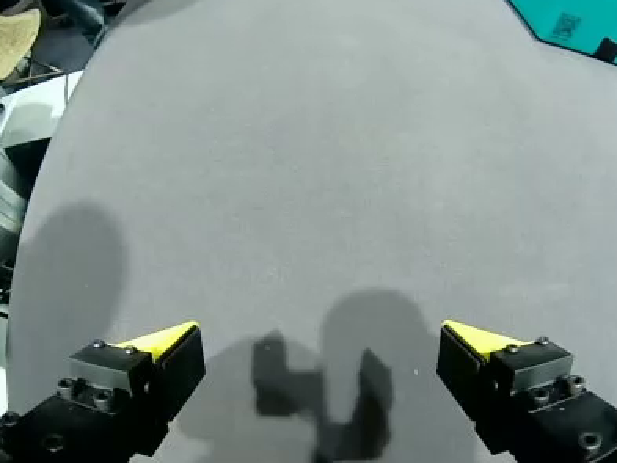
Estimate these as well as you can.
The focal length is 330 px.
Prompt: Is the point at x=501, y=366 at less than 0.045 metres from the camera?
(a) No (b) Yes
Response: a

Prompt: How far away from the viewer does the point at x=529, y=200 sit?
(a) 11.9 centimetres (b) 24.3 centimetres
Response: b

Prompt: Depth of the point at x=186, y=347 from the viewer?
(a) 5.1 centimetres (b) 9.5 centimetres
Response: b

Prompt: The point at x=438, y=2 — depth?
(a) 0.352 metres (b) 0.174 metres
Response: a

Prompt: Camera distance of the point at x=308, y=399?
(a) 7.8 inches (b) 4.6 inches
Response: a

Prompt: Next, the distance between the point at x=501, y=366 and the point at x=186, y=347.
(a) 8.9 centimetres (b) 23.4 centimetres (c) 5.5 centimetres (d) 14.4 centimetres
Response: a

